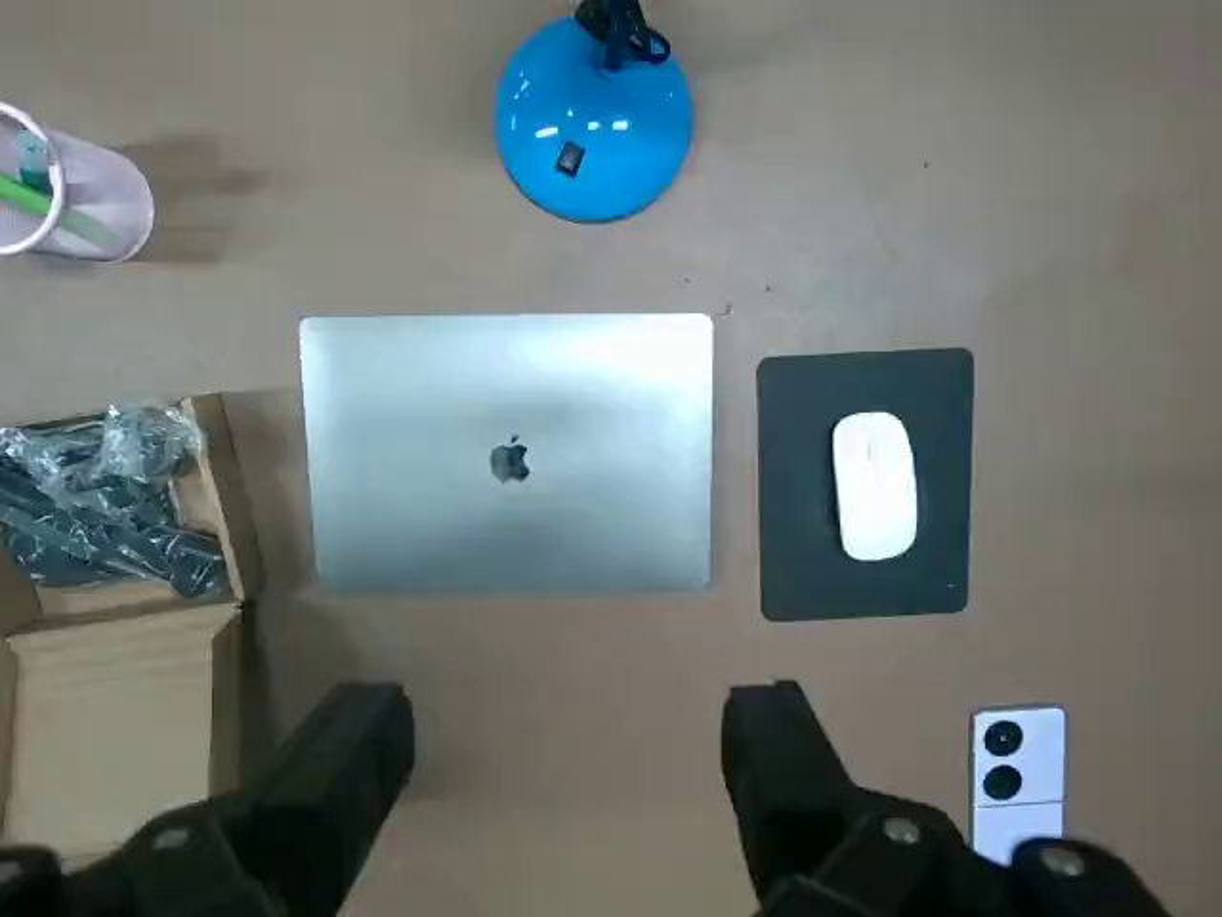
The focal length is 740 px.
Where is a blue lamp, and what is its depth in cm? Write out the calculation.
Location: (592, 111)
Endpoints: (506, 172), (678, 65)
Size in pixels = √((678 - 506)² + (172 - 65)²) = 203 px
Actual size ≈ 14.0 cm
Depth = focal length × actual size / size in pixels = 740 × 14.0 / 203 = 51.0 cm
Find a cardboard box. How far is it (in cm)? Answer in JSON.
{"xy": [119, 679], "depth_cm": 53.5}
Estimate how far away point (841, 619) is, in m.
0.583
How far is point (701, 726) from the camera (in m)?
0.597
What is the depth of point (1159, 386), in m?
0.553
